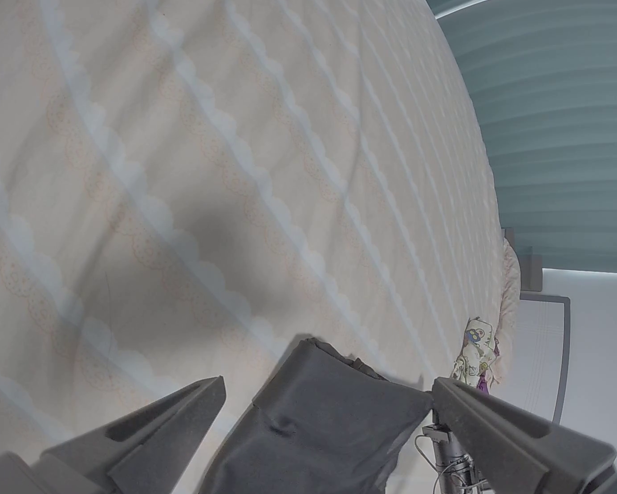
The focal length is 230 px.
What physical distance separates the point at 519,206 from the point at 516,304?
26.71 inches

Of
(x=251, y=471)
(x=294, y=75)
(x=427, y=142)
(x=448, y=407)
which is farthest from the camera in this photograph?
(x=427, y=142)

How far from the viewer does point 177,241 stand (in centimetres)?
14.0

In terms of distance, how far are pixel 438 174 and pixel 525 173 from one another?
4.009ft

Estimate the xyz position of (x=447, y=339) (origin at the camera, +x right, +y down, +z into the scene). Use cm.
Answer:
(31.6, 20.6, 44.3)

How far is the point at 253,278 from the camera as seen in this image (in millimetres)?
173

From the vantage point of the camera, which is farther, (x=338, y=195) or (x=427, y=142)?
(x=427, y=142)

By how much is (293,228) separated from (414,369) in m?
0.328

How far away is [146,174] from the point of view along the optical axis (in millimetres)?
128

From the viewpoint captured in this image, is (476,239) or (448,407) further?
(476,239)

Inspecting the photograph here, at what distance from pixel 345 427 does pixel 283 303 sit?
0.491ft

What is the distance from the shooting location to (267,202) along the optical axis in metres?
0.183

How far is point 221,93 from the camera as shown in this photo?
0.516 ft

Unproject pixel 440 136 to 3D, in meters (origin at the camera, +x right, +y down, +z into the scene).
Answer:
(0.285, -0.252, 0.442)

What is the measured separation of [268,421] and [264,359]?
0.168 feet

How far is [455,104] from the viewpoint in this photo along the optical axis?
1.883 feet

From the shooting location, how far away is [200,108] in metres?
0.148

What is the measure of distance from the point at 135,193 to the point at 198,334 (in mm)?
100

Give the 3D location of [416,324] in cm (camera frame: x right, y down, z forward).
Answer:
(17.7, 12.6, 33.9)

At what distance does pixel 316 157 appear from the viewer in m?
0.215

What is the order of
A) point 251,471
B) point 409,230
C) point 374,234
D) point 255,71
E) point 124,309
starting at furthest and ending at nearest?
point 409,230 → point 374,234 → point 255,71 → point 251,471 → point 124,309

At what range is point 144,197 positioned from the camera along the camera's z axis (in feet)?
0.419

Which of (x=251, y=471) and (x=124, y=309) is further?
(x=251, y=471)
